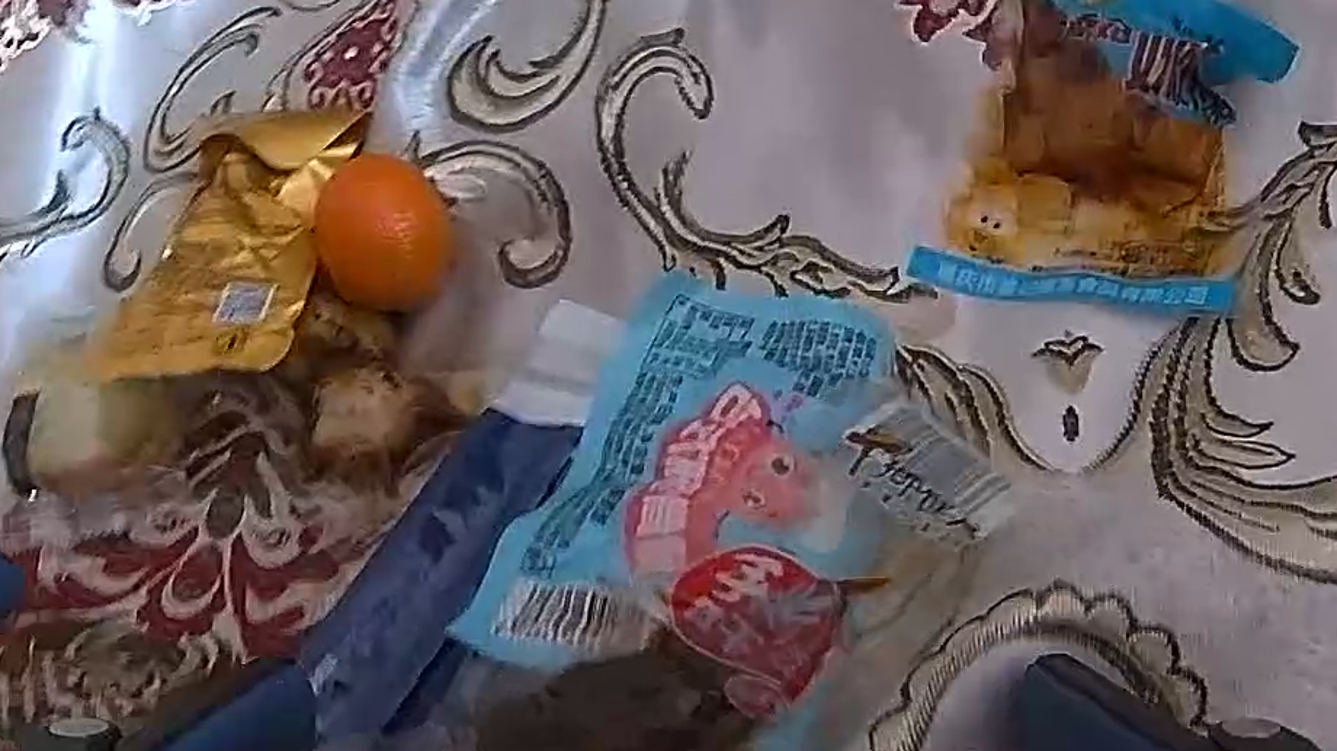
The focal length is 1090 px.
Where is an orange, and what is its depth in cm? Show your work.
Position in the image: (381, 231)
Edge pixels: (375, 310), (392, 155)
Span in the image = sqrt((392 - 375)**2 + (310 - 155)**2) = 156 px
Real span ~ 3.7 cm
Depth = focal length * real span / span in the image = 1090 * 3.7 / 156 = 25.9 cm
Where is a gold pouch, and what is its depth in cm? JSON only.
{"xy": [225, 268], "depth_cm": 25.4}
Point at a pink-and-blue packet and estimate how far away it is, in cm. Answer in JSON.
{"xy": [720, 507], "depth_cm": 19.0}
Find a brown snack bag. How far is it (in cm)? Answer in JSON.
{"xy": [1112, 144], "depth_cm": 21.5}
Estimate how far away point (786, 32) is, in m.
0.256
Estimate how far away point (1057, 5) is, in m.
0.228
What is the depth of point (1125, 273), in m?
0.210
